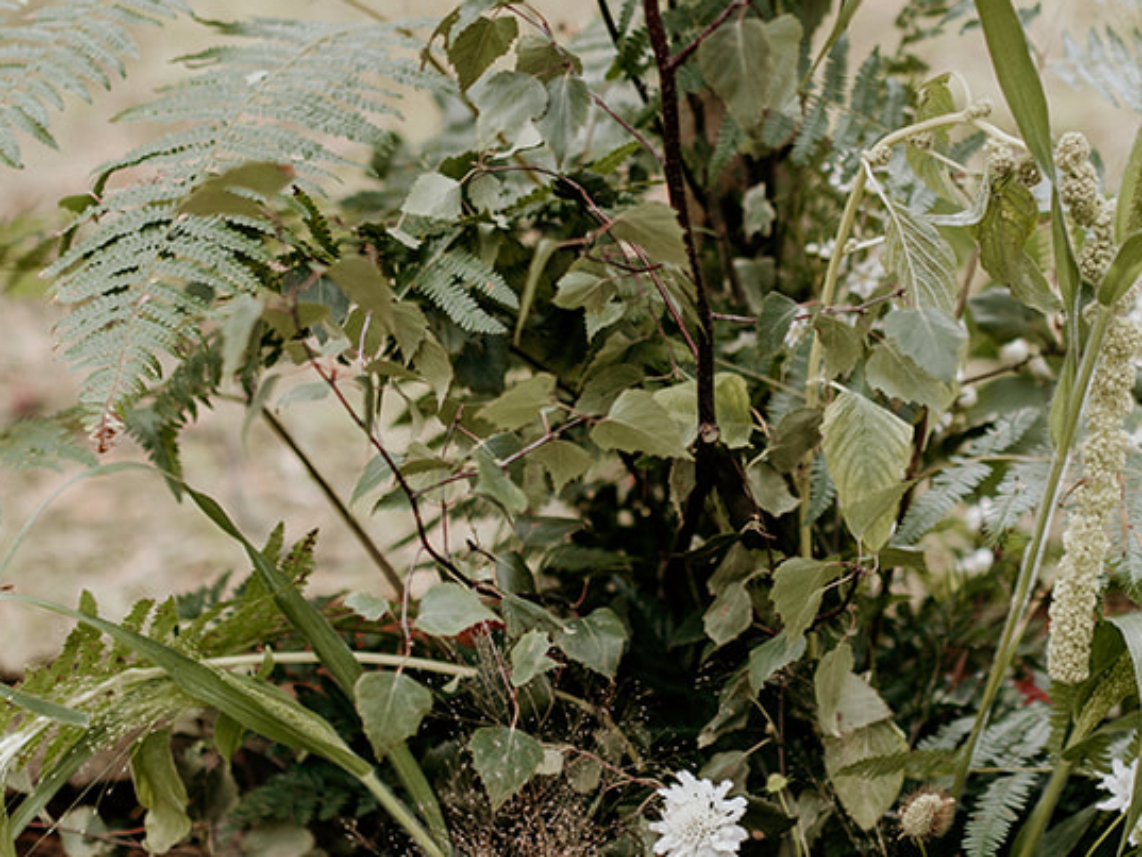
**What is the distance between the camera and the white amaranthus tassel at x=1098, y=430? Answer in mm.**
From where the picture was taken, the white amaranthus tassel at x=1098, y=430 is about 998 mm away.

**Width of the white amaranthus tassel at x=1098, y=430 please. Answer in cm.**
The white amaranthus tassel at x=1098, y=430 is roughly 2.0 cm across.

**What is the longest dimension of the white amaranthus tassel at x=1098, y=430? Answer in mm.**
Taking its longest dimension, the white amaranthus tassel at x=1098, y=430 measures about 233 mm.

